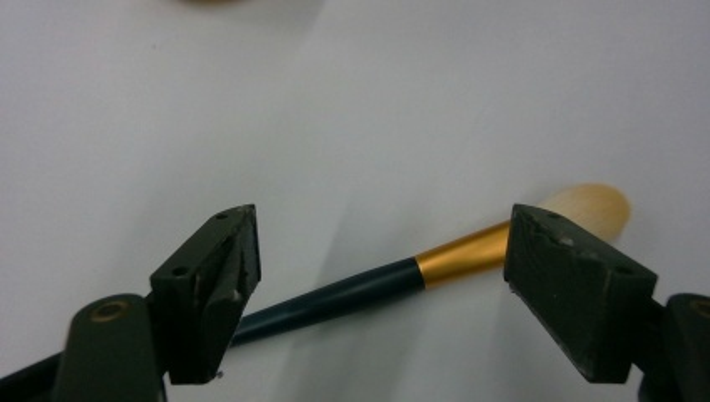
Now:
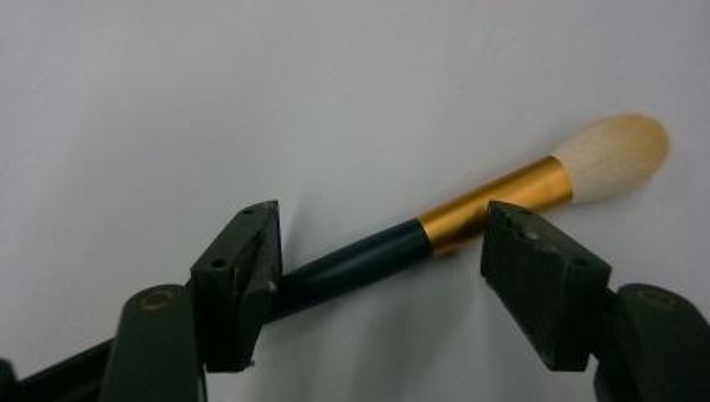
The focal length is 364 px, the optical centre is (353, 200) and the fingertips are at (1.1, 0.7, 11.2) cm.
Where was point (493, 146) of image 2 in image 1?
[482, 201]
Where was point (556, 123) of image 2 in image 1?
[537, 183]
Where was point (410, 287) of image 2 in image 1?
[405, 313]
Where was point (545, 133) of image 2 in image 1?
[527, 192]
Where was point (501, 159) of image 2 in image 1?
[489, 212]
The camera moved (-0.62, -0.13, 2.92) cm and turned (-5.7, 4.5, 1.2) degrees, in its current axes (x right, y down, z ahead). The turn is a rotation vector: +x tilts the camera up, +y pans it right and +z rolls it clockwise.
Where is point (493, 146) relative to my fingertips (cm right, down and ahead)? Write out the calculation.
In image 1: (482, 201)
Lens distortion: small
With the camera's turn undone = (482, 201) rotated by (5.7, -4.5, -1.2) degrees = (451, 163)
Shift in x = 451 - 493 = -42 px
Pixels from centre = 451 - 353 = 98 px
Depth = (focal length * move right - pixels from centre * move ahead) / shift = (364 * (-0.62) - 98 * 2.92) / (-42) = (-225.68 - 286.16) / (-42) = -511.84 / (-42) = 12.2 cm
Right of the camera = (x - centre x) * depth / focal length = (493 - 353) * 12.2 / 364 = 4.7 cm
Down from the camera = (y - centre y) * depth / focal length = (146 - 200) * 12.2 / 364 = -1.8 cm
Offset = (right, down, depth) - fingertips = (4.7, -1.8, 12.2) - (1.1, 0.7, 11.2) = (3.6, -2.5, 1.0) cm
Between the fingers? no
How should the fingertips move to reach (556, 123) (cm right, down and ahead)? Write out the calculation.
In image 1: (537, 183)
Lens distortion: small
With the camera's turn undone = (537, 183) rotated by (5.7, -4.5, -1.2) degrees = (503, 144)
Shift in x = 503 - 556 = -53 px
Pixels from centre = 503 - 353 = 150 px
Depth = (focal length * move right - pixels from centre * move ahead) / shift = (364 * (-0.62) - 150 * 2.92) / (-53) = (-225.68 - 438) / (-53) = -663.68 / (-53) = 12.5 cm
Right of the camera = (x - centre x) * depth / focal length = (556 - 353) * 12.5 / 364 = 7.0 cm
Down from the camera = (y - centre y) * depth / focal length = (123 - 200) * 12.5 / 364 = -2.6 cm
Offset = (right, down, depth) - fingertips = (7.0, -2.6, 12.5) - (1.1, 0.7, 11.2) = (5.9, -3.3, 1.3) cm
Between the fingers? no
